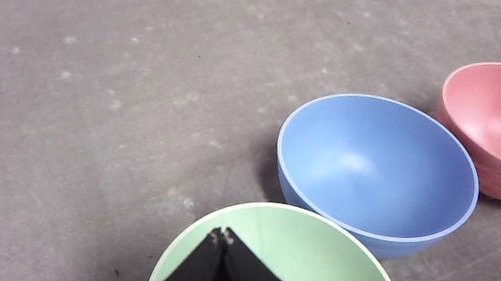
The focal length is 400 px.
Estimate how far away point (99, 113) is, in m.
0.445
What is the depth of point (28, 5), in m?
0.589
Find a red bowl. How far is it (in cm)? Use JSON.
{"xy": [470, 100], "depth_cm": 45.4}
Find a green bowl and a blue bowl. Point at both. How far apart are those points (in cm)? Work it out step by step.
Green bowl: at (315, 256), depth: about 28.2 cm
Blue bowl: at (369, 162), depth: about 38.4 cm
Gap in the image plane: about 9.8 cm
Depth gap = 38.4 - 28.2 = 10.2 cm
Total distance = sqrt(gap in the image plane^2 + depth gap^2) = sqrt(9.8^2 + 10.2^2) = 14.1 cm
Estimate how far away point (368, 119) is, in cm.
37.3
